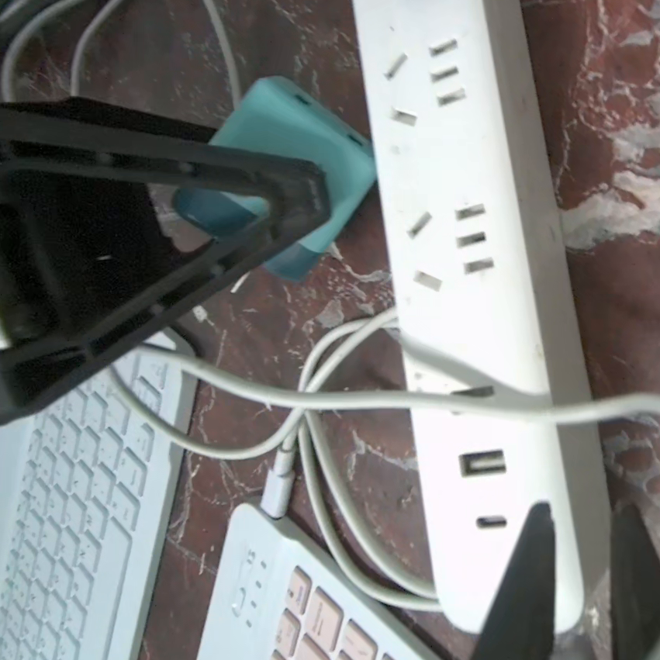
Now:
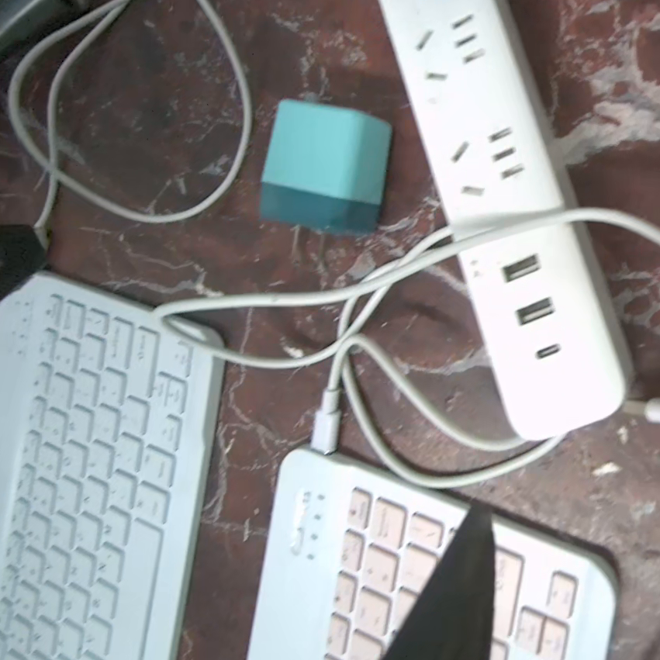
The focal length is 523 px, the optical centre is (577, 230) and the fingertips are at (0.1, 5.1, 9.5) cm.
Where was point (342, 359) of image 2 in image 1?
[298, 420]
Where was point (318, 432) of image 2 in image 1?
[268, 494]
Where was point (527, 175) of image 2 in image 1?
[497, 276]
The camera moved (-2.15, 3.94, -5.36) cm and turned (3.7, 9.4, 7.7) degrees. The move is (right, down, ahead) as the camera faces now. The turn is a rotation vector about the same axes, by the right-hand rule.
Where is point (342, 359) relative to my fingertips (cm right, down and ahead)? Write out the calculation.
Match in image 1: (298, 420)
Lens distortion: small
With the camera's turn undone = (298, 420) rotated by (-3.7, -9.4, -7.7) degrees = (201, 530)
Shift in y = 530 - 359 = 171 px
Pixels from centre = 530 - 230 = 300 px
Depth = (focal length * move down - pixels from centre * move ahead) / shift = (523 * 3.94 - 300 * (-5.36)) / 171 = (2060.62 - (-1608)) / 171 = 3668.62 / 171 = 21.5 cm
Right of the camera ≈ -9.7 cm
Down from the camera ≈ 4.9 cm
Offset = (right, down, depth) - fingertips = (-9.7, 4.9, 21.5) - (0.1, 5.1, 9.5) = (-9.8, -0.2, 12.0) cm
Would the fingertips close on that exact spot? no
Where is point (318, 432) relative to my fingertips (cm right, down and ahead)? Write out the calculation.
Match in image 1: (268, 494)
Lens distortion: small
With the camera's turn undone = (268, 494) rotated by (-3.7, -9.4, -7.7) degrees = (172, 626)
Shift in y = 626 - 432 = 194 px
Pixels from centre = 626 - 230 = 396 px
Depth = (focal length * move down - pixels from centre * move ahead) / shift = (523 * 3.94 - 396 * (-5.36)) / 194 = (2060.62 - (-2122.56)) / 194 = 4183.18 / 194 = 21.6 cm
Right of the camera ≈ -10.6 cm
Down from the camera ≈ 7.8 cm
Offset = (right, down, depth) - fingertips = (-10.6, 7.8, 21.6) - (0.1, 5.1, 9.5) = (-10.7, 2.7, 12.1) cm
Would the fingertips close on that exact spot? no
